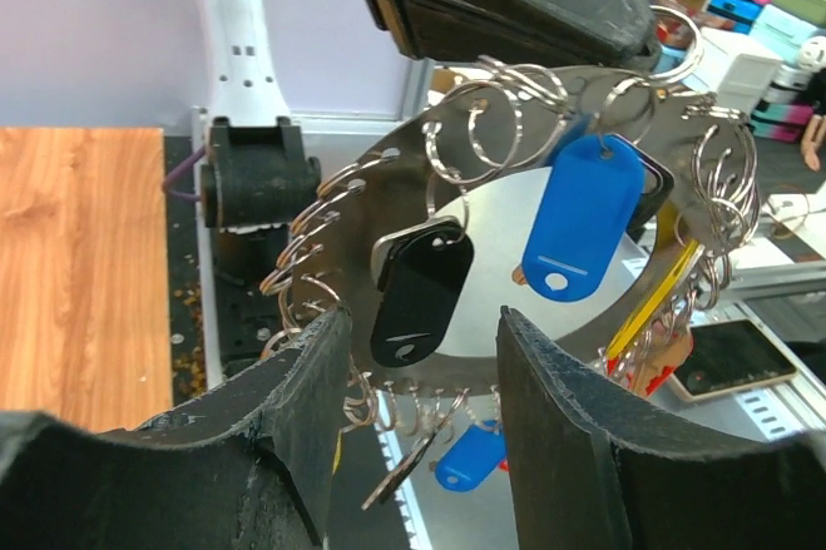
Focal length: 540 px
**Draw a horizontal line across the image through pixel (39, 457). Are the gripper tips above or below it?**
Above.

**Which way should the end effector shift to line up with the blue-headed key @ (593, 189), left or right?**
Right.

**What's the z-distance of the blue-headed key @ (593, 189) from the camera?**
126mm.

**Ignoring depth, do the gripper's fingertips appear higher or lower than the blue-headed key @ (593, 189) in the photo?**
Lower.

